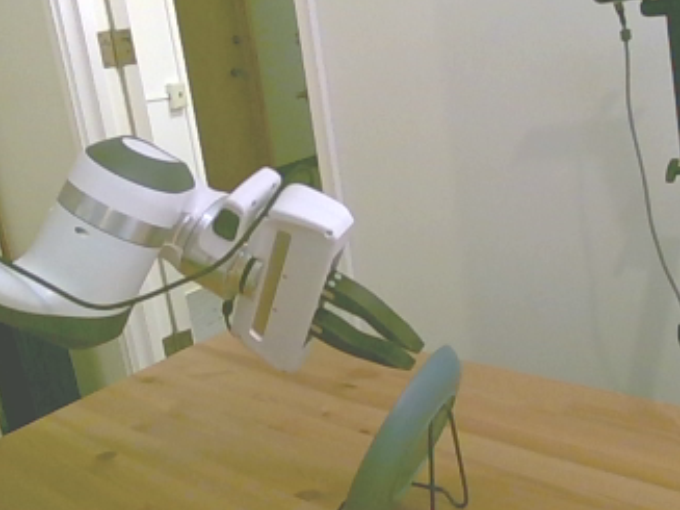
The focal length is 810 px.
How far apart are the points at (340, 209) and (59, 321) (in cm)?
24.4
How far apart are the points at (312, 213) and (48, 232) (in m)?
0.214
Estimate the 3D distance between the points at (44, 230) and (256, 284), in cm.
18.8
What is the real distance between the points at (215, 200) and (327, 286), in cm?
13.1
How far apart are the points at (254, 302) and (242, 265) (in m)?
0.051
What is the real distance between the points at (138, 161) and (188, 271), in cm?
12.9
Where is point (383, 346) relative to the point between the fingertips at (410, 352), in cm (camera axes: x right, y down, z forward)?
-2.4, -0.5, 0.2
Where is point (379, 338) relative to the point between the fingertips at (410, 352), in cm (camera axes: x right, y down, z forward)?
-2.8, -1.4, -0.7
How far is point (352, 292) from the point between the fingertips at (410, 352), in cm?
7.5
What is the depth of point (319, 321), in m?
0.746
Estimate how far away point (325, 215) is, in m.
0.679
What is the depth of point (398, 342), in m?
0.714
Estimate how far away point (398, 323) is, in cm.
72.8
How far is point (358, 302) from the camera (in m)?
0.724
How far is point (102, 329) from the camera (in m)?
0.671
